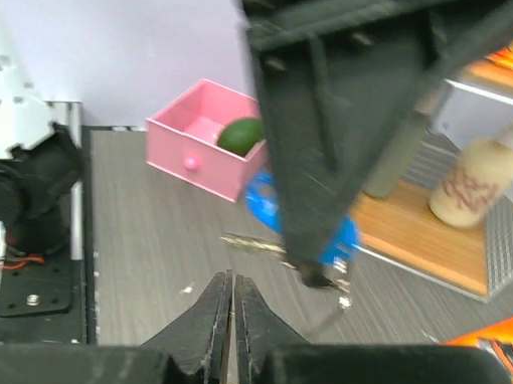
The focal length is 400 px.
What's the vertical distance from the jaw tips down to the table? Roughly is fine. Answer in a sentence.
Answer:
The drop is 253 mm.
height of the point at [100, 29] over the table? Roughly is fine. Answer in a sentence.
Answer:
It's 122 mm up.
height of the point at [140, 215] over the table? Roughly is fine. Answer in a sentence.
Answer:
It's 0 mm up.
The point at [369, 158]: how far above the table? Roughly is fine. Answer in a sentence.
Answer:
Its height is 300 mm.
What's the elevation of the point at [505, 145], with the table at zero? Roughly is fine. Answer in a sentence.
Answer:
Its height is 146 mm.
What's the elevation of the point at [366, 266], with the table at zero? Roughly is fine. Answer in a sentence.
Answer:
Its height is 0 mm.
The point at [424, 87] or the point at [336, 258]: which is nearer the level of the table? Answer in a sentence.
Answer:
It's the point at [336, 258].
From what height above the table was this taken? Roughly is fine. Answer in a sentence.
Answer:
The camera is at 374 mm.
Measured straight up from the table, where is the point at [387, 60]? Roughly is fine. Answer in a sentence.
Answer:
Its height is 327 mm.
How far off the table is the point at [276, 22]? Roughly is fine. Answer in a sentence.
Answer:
Its height is 330 mm.
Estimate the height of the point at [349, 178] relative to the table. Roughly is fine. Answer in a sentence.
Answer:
Its height is 292 mm.
